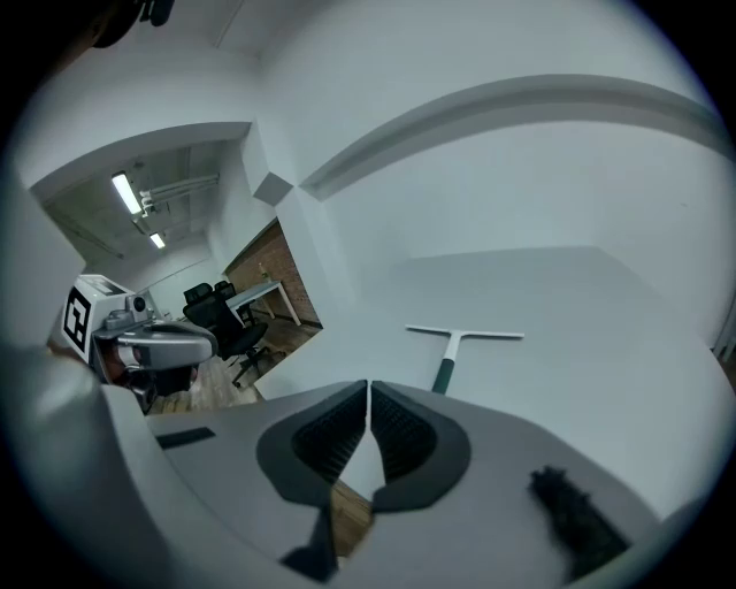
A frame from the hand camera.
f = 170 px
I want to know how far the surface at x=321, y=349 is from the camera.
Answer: About 45.0 cm from the camera.
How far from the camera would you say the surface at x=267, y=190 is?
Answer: It's 114.3 cm away.
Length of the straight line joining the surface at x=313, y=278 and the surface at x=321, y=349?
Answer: 115.9 cm or so.
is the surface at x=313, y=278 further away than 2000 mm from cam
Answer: no
